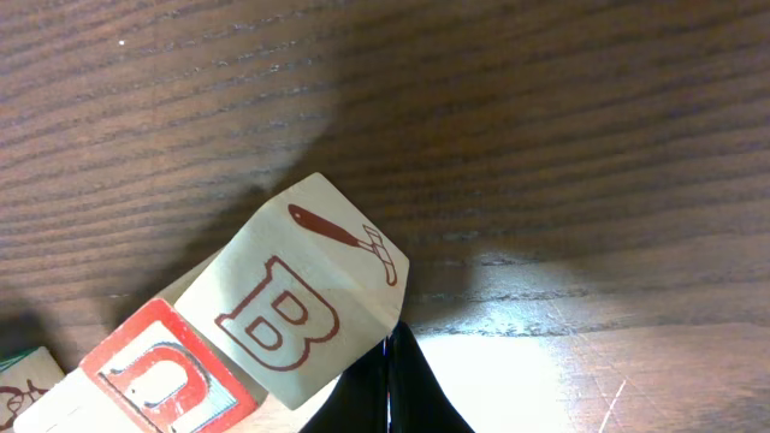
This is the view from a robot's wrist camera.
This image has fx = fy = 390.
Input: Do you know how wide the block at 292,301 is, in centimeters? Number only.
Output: 3.9
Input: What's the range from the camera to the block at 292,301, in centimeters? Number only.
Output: 6.6
